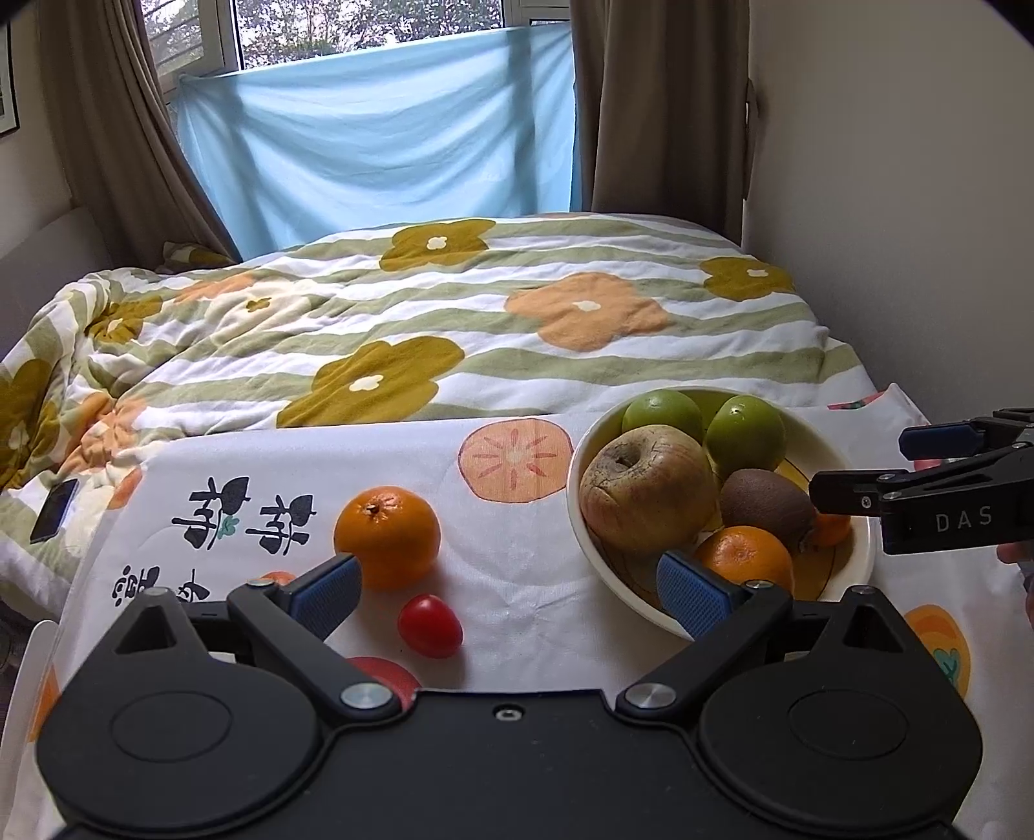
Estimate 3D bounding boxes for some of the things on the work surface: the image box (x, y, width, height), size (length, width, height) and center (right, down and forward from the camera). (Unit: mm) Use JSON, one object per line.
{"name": "red cherry tomato", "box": [397, 594, 66, 64], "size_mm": [31, 26, 24], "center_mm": [-44, 110, 230]}

